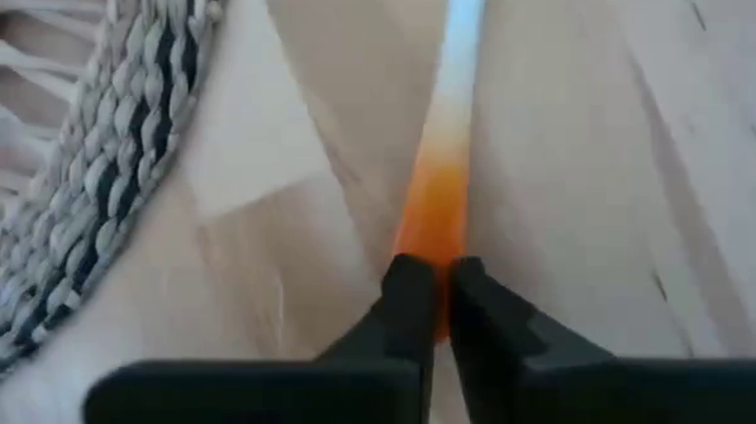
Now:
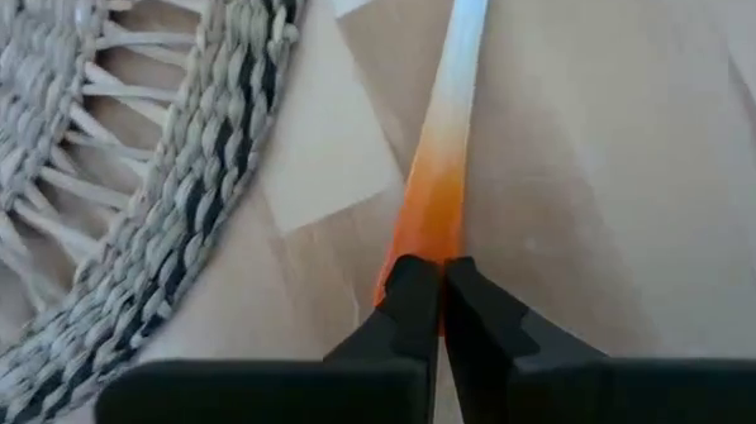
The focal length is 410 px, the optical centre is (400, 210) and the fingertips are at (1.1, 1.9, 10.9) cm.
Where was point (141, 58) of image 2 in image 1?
[43, 26]
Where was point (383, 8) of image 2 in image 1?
out of view
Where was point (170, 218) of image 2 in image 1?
[79, 202]
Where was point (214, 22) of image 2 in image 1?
out of view
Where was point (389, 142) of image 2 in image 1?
[317, 127]
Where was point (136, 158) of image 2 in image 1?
[37, 137]
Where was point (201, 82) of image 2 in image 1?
[113, 57]
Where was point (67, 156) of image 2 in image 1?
out of view
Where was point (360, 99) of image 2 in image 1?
[289, 82]
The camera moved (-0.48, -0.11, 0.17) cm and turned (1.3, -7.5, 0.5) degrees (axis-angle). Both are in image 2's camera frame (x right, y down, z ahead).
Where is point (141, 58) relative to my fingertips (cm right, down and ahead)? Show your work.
Match in image 1: (43, 26)
Lens distortion: small
With the camera's turn undone = (43, 26) rotated by (-1.3, 7.5, -0.5) degrees = (129, 56)
Parallax in x = 129 - 141 = -12 px
Pixels from centre = 129 - 400 = -271 px
Depth = (focal length · move right - pixels from centre · move ahead) / parallax = (410 · (-0.48) - (-271) · 0.17) / (-12) = (-196.8 - (-46.07)) / (-12) = -150.73 / (-12) = 12.6 cm
Right of the camera = (x - centre x) · depth / focal length = (141 - 400) · 12.6 / 410 = -8.0 cm
Down from the camera = (y - centre y) · depth / focal length = (58 - 210) · 12.6 / 410 = -4.7 cm
Offset = (right, down, depth) - fingertips = (-8.0, -4.7, 12.6) - (1.1, 1.9, 10.9) = (-9.1, -6.6, 1.7) cm
If I closed now, would that point be between the fingertips? no
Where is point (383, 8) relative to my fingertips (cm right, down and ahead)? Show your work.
Match in image 1: out of view, so can't triangulate
Estimated depth ≈ 10.3 cm
Right of the camera = (x - centre x) · depth / focal length = (383 - 400) · 10.3 / 410 = -0.4 cm
Down from the camera = (y - centre y) · depth / focal length = (8 - 210) · 10.3 / 410 = -5.1 cm
Offset = (right, down, depth) - fingertips = (-0.4, -5.1, 10.3) - (1.1, 1.9, 10.9) = (-1.5, -7.0, -0.6) cm
If I closed now, would that point be between the fingertips? no
